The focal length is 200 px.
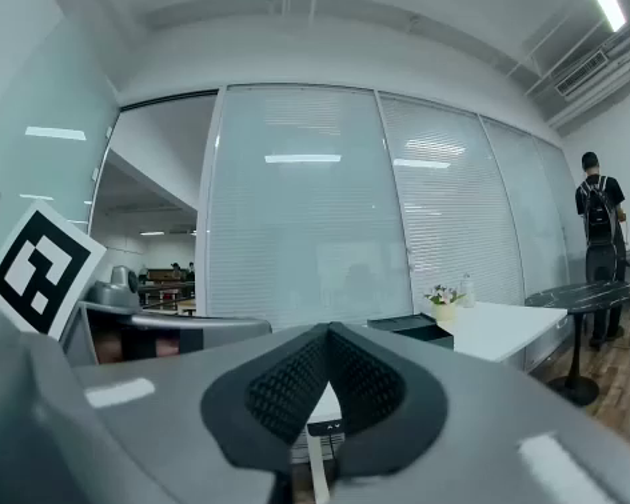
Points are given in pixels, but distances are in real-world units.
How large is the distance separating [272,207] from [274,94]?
82.9cm

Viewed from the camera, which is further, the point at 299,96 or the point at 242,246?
the point at 299,96

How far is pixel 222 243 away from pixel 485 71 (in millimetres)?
3482

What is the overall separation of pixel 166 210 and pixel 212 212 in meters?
3.729

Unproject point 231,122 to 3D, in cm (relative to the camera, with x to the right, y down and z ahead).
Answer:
(-54.1, -79.8, 106.8)

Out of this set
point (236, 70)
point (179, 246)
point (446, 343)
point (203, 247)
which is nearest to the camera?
point (446, 343)

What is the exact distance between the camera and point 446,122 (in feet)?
4.114

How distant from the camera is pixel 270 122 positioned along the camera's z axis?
1.093m

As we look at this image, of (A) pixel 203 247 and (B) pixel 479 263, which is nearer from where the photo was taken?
(A) pixel 203 247

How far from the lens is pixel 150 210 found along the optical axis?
3.616 meters

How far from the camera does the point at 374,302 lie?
106.5cm

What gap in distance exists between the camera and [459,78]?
133.5 cm

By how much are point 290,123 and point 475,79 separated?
230.4cm

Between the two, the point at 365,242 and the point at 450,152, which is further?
the point at 450,152

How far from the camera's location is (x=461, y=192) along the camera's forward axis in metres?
1.189

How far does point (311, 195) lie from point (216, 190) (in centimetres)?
52.8

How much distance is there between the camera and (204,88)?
3.468ft

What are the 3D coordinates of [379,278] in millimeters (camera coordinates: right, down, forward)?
(352, 148, 1077)

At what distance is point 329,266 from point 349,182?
0.496 metres

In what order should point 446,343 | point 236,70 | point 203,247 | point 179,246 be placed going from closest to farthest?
point 446,343 → point 203,247 → point 236,70 → point 179,246

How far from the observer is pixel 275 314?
1007mm

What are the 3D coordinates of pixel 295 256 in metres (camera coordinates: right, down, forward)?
(-0.100, 0.025, 1.042)

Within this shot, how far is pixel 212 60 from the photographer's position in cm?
107.6
